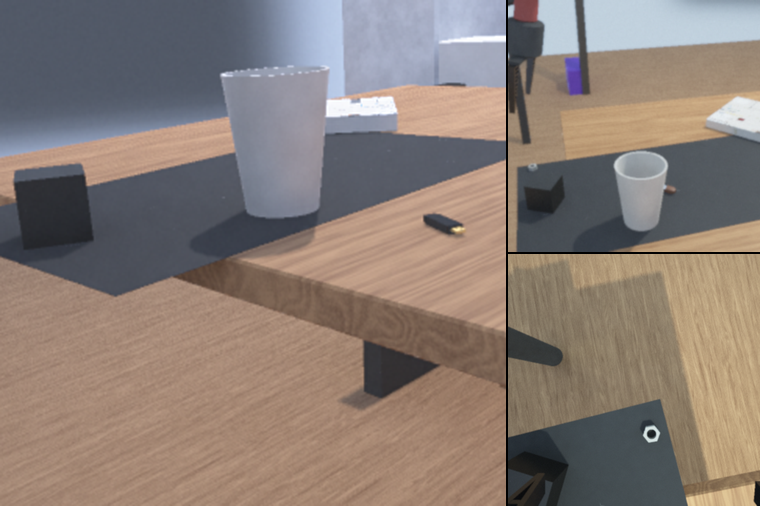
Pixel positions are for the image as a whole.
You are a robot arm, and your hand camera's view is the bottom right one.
### How far must the fingertips go to be at the nut?
Approximately 6.0in.

### Check whether the block lies right of the TCP.
No.

### How far ahead of the fingertips is the block, measured along the gripper's pointing direction?
Approximately 4.1in.

